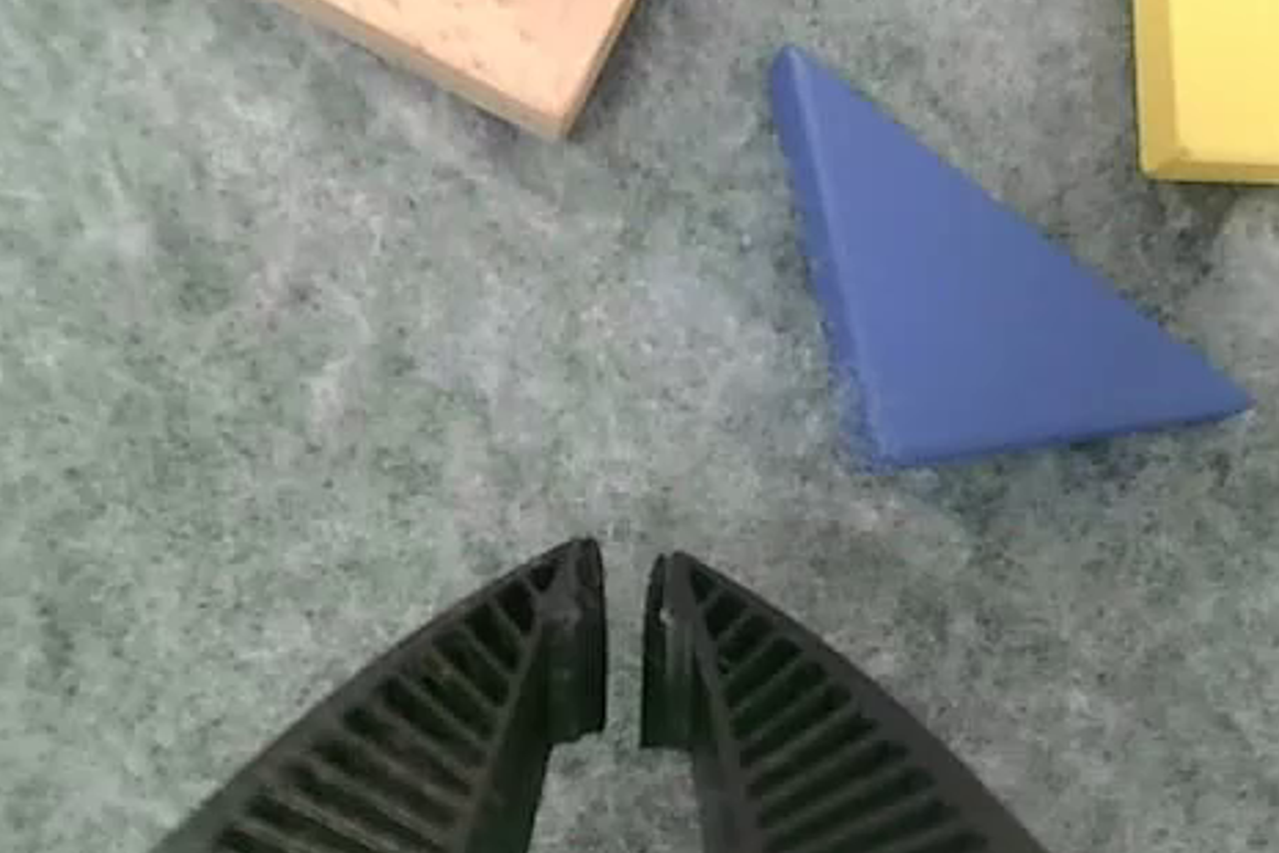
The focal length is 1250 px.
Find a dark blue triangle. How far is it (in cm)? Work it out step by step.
Pixel: (964, 295)
Edges: (855, 435), (1022, 216)
Span in the image = sqrt((1022 - 855)^2 + (435 - 216)^2) = 275 px
True span: about 3.2 cm
Distance from the camera = focal length * true span / span in the image = 1250 * 3.2 / 275 = 14.5 cm
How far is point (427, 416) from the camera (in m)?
0.139
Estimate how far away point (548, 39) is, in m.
0.135
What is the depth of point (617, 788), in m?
0.139
